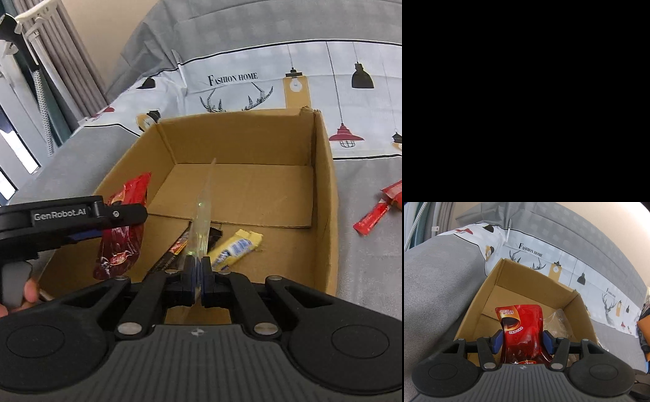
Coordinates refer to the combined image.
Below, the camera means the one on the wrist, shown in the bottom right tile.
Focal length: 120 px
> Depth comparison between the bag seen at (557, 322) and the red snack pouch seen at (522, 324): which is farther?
The bag
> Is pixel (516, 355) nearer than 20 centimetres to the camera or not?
Yep
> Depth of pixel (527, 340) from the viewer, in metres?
0.136 metres
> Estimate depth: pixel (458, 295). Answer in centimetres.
18.0 centimetres
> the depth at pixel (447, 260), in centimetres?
16.9 centimetres
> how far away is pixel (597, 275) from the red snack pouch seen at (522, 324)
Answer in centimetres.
63.0 centimetres
